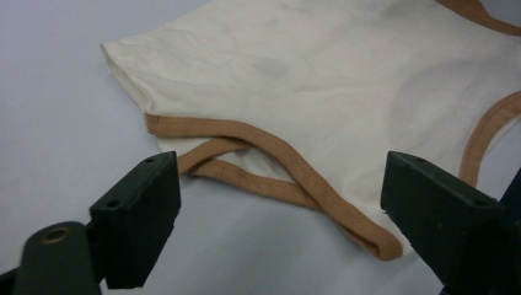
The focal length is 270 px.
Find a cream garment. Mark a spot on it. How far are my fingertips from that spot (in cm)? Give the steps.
Where the fingertips would meet: at (282, 165), depth ~ 11.4 cm
Cream garment: at (291, 87), depth ~ 18.4 cm
Forward = object depth - fingertip depth = 18.4 - 11.4 = 7.0 cm
Right of the fingertips ~ 1.2 cm
Down from the fingertips ~ -4.9 cm
Straight-line distance = sqrt(forward**2 + right**2 + down**2) = sqrt(7.0**2 + 1.2**2 + (-4.9)**2) = 8.6 cm
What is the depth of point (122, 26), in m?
0.222
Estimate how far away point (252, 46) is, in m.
0.206
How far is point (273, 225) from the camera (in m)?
0.138
